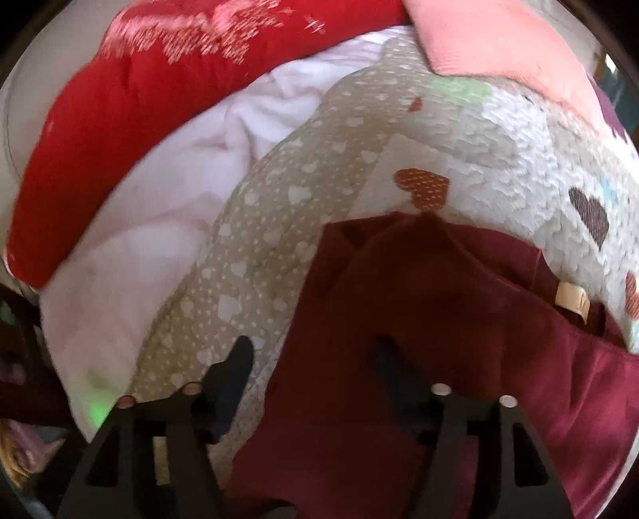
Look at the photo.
Q1. What's the camera's distance to the spot at x=165, y=223 (inches)?
A1. 7.4

Q2. What depth would a depth sensor at the camera report for the small dark red garment near x=439, y=319 (inches)?
A2. 4.8

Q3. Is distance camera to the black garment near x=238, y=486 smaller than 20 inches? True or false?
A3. Not in this picture

Q4. Estimate how far from the lens the spot at x=183, y=281 is. Answer in inches.
A4. 6.6

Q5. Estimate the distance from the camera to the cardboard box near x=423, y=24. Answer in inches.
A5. Not found

Q6. Locate a white duvet with one point.
A6. x=160, y=200

